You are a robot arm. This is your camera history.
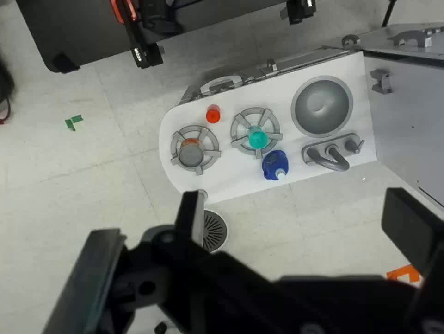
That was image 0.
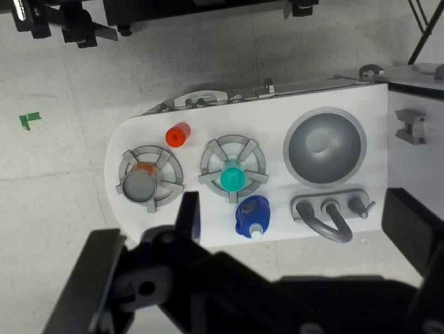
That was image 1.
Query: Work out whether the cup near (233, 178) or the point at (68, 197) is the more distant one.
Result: The point at (68, 197).
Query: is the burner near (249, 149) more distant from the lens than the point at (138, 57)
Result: No.
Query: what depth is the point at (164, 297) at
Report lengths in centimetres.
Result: About 11.6 centimetres.
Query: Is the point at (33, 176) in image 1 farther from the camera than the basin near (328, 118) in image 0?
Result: Yes.
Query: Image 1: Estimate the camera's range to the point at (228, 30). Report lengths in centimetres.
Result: About 106.4 centimetres.
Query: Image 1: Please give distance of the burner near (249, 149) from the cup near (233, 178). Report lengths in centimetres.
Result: About 6.5 centimetres.
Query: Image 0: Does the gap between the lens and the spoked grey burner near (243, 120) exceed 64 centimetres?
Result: Yes.
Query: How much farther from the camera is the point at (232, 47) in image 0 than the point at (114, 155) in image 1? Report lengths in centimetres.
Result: 59.2 centimetres.
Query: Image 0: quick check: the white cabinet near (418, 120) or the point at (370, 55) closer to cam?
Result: The white cabinet near (418, 120).
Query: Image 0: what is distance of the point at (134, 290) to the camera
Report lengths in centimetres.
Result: About 11.3 centimetres.
